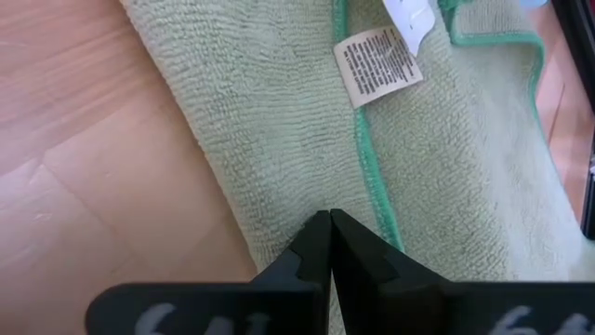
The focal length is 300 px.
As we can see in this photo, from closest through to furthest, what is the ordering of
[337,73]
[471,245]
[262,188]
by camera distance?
[262,188]
[337,73]
[471,245]

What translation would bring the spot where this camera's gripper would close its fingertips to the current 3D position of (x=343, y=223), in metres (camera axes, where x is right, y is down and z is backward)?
(0.003, -0.003, 0.019)

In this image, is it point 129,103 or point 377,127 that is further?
point 377,127

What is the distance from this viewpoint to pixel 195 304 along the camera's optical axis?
3.5cm

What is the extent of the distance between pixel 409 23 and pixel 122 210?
12.0 centimetres

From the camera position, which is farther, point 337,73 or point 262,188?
point 337,73

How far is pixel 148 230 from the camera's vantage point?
7.7 cm

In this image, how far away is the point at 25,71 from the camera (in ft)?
0.217

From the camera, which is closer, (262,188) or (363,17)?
(262,188)

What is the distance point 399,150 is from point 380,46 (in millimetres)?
43

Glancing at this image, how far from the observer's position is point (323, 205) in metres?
0.107

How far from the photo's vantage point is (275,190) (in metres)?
0.094

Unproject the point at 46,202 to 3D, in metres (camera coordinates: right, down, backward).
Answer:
(-0.057, 0.007, -0.066)

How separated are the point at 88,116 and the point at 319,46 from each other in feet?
0.256

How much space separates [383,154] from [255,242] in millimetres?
66

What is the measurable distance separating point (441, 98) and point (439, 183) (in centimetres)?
3.8

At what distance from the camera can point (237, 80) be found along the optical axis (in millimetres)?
90

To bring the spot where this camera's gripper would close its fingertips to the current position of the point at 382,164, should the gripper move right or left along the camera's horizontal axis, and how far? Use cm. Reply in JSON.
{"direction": "right", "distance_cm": 2.4}

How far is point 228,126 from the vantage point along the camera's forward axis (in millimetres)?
87

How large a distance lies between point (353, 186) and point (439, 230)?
1.98 inches

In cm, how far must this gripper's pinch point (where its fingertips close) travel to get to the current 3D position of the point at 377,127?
4.5

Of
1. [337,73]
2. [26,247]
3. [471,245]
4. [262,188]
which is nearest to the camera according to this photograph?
[26,247]

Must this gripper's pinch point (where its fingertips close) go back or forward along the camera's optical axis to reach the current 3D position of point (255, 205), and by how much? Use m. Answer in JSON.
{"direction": "back", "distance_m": 0.020}

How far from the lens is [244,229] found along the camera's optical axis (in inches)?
3.45

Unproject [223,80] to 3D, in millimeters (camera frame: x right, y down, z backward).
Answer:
(-22, -26, -87)

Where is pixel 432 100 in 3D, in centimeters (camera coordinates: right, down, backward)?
(5.8, -3.1, -13.1)

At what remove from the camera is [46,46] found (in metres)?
0.069
